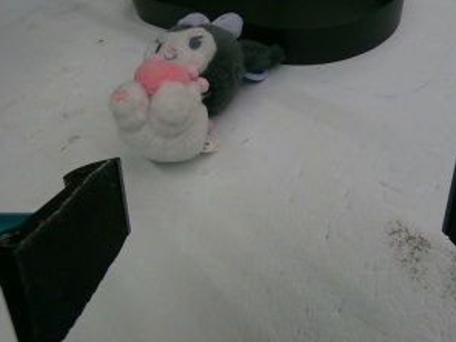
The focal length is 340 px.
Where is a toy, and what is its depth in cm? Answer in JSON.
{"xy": [201, 43], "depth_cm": 20.2}
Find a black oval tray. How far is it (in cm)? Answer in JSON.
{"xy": [327, 14], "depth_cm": 30.0}
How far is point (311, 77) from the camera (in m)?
0.245
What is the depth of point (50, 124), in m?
0.257
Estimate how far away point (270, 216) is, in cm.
17.4
